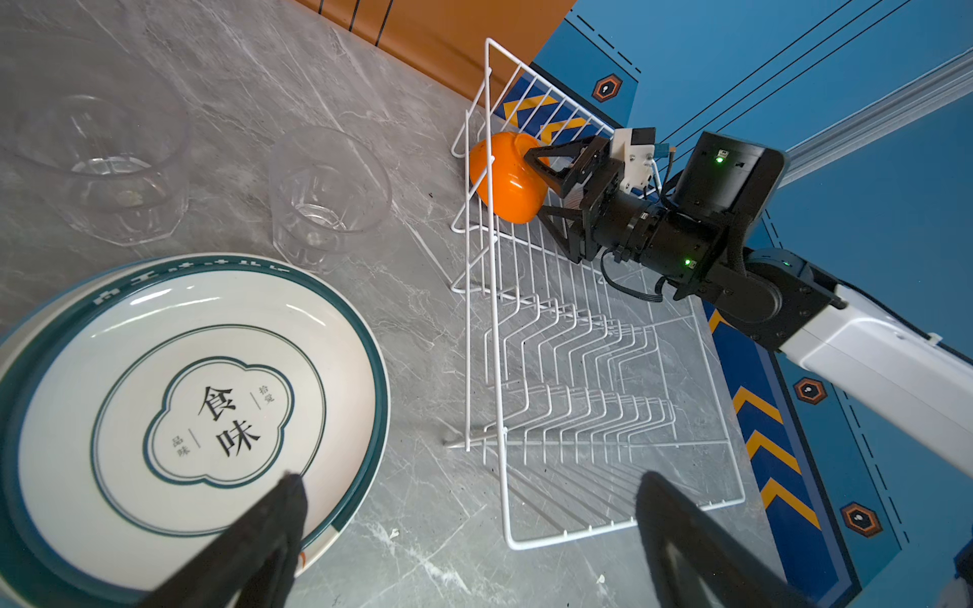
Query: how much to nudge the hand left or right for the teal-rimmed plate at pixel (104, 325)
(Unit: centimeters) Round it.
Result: left: 21
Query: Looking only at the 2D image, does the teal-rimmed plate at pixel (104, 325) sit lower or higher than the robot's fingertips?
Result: Higher
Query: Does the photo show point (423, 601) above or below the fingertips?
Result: Below
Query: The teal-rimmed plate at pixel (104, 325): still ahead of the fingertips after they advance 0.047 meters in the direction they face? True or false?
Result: True
